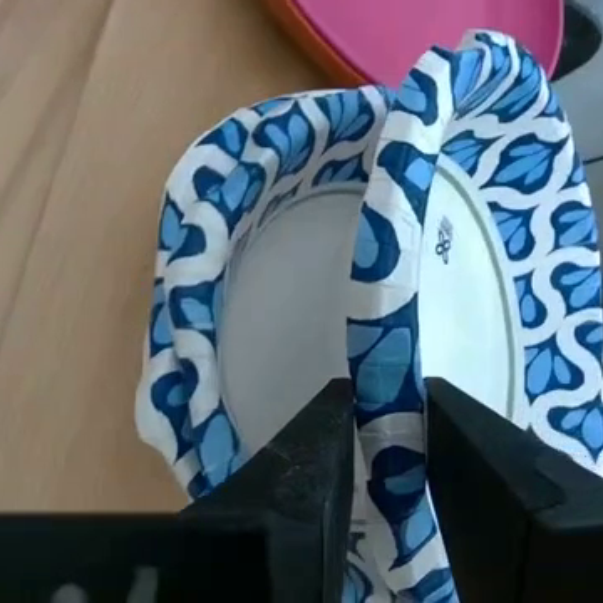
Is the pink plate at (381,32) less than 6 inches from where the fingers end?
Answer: nope
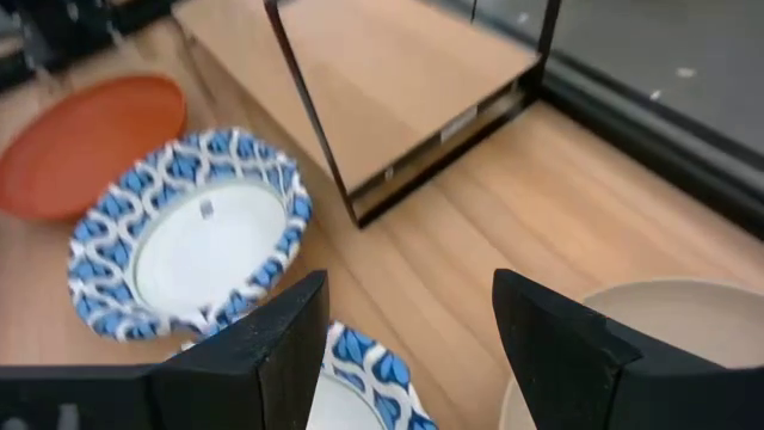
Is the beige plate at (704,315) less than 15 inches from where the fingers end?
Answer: yep
